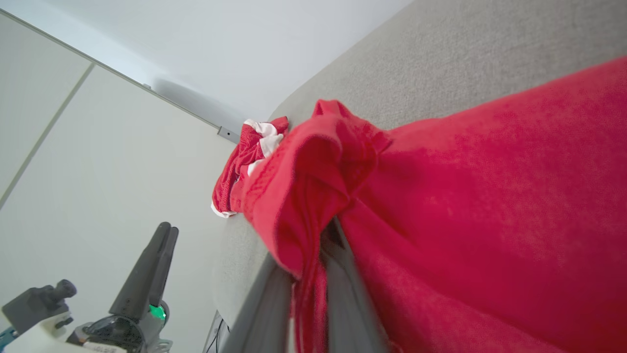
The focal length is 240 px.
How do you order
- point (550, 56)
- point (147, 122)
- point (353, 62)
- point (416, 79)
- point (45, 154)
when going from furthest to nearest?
point (147, 122) > point (45, 154) > point (353, 62) > point (416, 79) > point (550, 56)

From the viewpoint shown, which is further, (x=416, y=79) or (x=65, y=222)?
(x=65, y=222)

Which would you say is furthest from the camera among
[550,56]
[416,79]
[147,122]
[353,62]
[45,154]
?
[147,122]

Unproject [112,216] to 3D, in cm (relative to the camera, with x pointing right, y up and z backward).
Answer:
(-68.7, -14.0, -81.6)

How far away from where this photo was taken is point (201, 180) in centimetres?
101.3

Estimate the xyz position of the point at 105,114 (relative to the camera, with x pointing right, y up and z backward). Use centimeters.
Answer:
(-73.5, 21.9, -83.5)

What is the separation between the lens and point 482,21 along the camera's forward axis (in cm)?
18.2

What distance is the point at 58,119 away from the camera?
0.765 metres

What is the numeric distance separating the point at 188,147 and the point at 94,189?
345 mm

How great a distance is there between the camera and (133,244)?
82.1cm

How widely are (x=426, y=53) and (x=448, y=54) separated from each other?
0.091 feet

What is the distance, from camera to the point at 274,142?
14.06 inches

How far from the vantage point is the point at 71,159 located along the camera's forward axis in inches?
30.78

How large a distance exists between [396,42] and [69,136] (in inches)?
41.06

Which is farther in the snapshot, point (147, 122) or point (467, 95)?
point (147, 122)

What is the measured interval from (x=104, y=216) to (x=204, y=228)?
1.062 feet

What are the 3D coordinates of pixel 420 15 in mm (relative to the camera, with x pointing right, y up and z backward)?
(123, 182, -267)

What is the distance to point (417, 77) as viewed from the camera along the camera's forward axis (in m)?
0.210

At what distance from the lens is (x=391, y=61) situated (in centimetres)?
26.1

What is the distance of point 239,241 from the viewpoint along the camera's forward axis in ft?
1.380

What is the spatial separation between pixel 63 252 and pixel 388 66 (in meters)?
1.041

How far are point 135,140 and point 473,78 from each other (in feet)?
3.477

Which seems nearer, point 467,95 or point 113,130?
point 467,95
